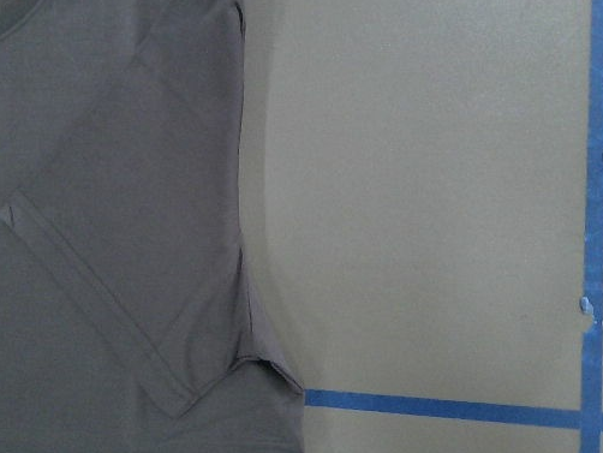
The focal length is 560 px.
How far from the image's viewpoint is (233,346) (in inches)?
12.77

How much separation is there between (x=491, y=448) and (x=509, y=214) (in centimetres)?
12.5

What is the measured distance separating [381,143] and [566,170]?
3.82 inches

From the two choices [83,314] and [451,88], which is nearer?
[451,88]

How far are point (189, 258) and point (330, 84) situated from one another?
0.13 metres

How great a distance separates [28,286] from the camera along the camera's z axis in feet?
1.17

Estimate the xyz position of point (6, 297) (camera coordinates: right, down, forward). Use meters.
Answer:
(-0.190, 0.046, 0.360)

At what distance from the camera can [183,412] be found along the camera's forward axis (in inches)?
13.03

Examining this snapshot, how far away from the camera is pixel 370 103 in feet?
1.02

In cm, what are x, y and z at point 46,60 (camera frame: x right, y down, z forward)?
(-16.3, -10.6, 35.6)

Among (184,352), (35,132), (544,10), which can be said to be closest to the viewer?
(544,10)

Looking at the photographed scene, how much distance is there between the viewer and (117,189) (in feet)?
1.12

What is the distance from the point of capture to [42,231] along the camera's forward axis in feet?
1.16

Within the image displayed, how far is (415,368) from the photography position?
304 mm

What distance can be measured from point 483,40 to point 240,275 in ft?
0.61

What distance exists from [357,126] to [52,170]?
0.20 metres

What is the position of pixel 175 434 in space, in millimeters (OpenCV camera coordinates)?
(-75, 124, 333)

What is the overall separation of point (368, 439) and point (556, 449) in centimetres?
9.8

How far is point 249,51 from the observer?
0.33 meters

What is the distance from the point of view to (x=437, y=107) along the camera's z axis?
30.2 centimetres

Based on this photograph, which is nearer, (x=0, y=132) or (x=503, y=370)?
(x=503, y=370)

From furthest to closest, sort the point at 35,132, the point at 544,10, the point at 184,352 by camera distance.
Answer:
the point at 35,132 → the point at 184,352 → the point at 544,10
